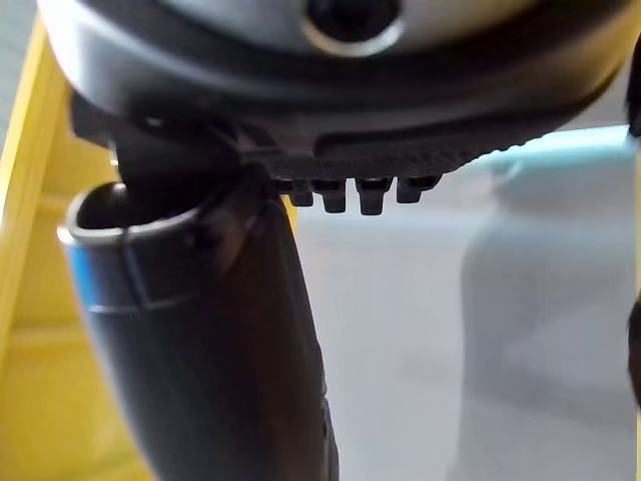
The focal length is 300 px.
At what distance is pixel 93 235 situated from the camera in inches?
2.27

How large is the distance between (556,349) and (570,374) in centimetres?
1.5

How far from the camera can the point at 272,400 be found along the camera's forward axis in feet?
0.259

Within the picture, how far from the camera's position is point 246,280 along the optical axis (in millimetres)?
72

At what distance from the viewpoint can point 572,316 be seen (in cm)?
18.2

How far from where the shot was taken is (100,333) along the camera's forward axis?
0.064 meters

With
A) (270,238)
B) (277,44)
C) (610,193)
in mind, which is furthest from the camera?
(610,193)

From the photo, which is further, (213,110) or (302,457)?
(302,457)

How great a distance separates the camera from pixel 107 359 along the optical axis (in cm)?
6.5

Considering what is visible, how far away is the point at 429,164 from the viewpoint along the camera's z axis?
77 mm

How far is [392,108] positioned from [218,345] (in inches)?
2.50

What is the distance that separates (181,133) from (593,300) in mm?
234

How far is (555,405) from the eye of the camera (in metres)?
0.177

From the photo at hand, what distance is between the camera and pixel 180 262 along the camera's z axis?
6.2cm

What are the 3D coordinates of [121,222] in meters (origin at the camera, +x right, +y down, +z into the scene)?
(-0.044, -0.005, 0.066)

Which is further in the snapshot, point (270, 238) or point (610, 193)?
point (610, 193)

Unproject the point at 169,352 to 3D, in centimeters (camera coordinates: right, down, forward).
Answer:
(-3.4, 2.3, 6.5)

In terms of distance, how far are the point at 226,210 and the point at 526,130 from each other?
68 millimetres

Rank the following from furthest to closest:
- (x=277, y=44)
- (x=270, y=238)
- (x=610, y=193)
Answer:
(x=610, y=193) → (x=270, y=238) → (x=277, y=44)

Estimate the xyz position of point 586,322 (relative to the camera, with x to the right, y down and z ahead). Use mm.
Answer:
(154, 46, 180)

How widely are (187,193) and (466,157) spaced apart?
0.213 ft

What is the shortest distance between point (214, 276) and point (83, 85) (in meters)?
0.046

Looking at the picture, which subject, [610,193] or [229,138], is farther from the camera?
[610,193]
